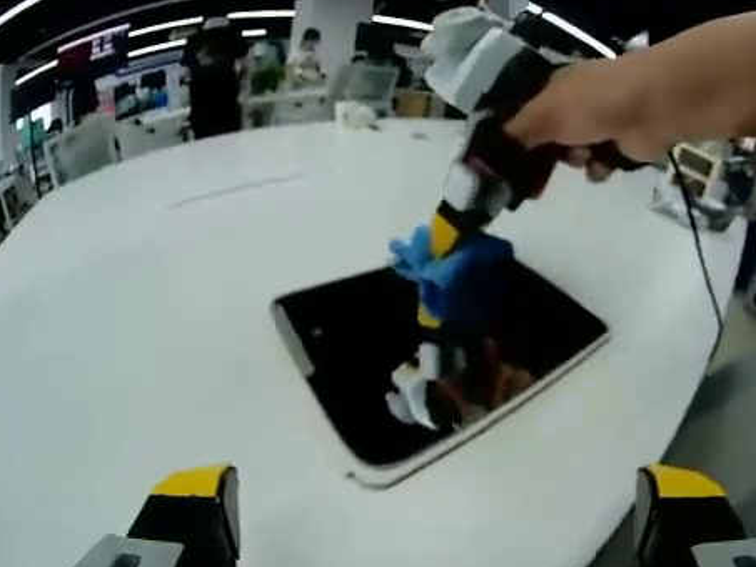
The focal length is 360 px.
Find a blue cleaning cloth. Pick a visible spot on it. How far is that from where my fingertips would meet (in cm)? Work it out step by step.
Where the fingertips would meet: at (419, 450), depth ≈ 12.4 cm
Blue cleaning cloth: at (459, 286), depth ≈ 26.3 cm
Forward = object depth − fingertip depth = 26.3 − 12.4 = 13.9 cm
Right of the fingertips ≈ 2.8 cm
Down from the fingertips ≈ -7.1 cm
Straight-line distance = √(forward² + right² + down²) = √(13.9² + 2.8² + (-7.1)²) = 15.9 cm
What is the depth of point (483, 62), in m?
0.17
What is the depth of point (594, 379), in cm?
23.2
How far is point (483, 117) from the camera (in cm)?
19.3
